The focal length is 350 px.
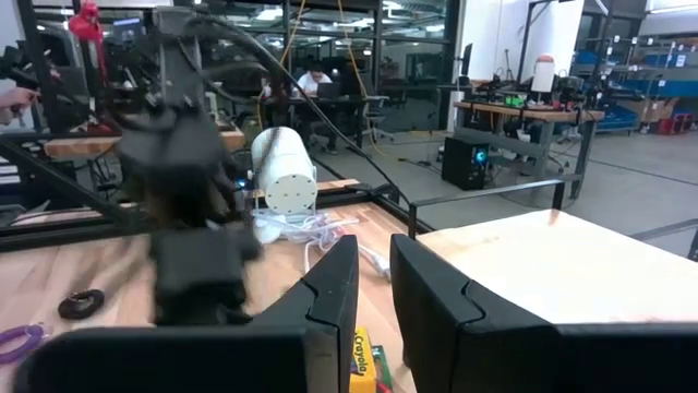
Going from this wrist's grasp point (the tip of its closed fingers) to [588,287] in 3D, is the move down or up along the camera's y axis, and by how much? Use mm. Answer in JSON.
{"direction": "down", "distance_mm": 53}

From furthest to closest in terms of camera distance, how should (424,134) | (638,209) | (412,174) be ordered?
(424,134), (412,174), (638,209)

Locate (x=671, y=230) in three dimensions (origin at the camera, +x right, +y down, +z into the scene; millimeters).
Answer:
(2508, 294, 2713)

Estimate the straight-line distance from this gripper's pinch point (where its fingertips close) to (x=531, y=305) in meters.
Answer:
0.186

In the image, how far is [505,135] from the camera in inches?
141.00

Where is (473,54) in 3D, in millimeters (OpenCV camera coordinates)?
(1498, -1649, 4180)

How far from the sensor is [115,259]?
0.560 metres

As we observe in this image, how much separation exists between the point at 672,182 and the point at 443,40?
3.202 meters

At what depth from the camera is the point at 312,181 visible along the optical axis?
610 millimetres

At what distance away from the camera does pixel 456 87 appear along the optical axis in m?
3.895

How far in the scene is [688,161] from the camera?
470.4 cm

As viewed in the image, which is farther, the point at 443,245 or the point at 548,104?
the point at 548,104

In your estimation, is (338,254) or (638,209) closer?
(338,254)

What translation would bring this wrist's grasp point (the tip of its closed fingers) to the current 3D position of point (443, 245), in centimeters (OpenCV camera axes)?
(7.7, 2.9, 21.5)

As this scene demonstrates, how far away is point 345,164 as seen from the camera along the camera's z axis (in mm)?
4087

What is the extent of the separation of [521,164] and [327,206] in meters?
3.324

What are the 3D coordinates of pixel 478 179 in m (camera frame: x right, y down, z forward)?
(1.300, -0.134, 3.517)

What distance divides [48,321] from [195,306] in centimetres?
35.7

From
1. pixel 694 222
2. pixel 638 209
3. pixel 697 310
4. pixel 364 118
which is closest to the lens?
pixel 697 310

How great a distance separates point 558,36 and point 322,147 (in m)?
3.092

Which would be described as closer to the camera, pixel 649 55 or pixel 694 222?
pixel 694 222

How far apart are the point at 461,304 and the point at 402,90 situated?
17.126 feet

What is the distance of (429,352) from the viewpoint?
0.075 meters

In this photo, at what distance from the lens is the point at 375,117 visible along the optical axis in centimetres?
475.4

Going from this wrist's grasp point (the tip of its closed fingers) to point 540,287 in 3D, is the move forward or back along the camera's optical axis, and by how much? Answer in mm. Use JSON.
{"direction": "forward", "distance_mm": 154}

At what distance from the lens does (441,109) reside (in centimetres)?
513.5
